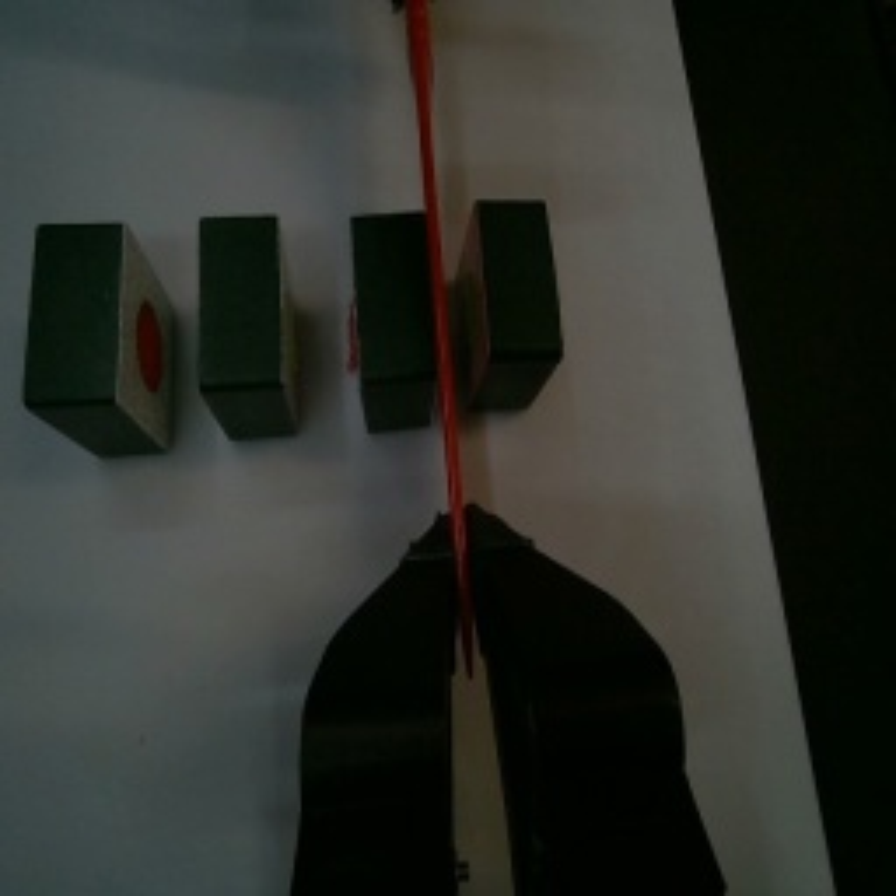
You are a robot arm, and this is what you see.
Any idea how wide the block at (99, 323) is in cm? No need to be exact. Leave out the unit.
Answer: 4
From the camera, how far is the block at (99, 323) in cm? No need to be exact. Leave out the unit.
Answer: 11
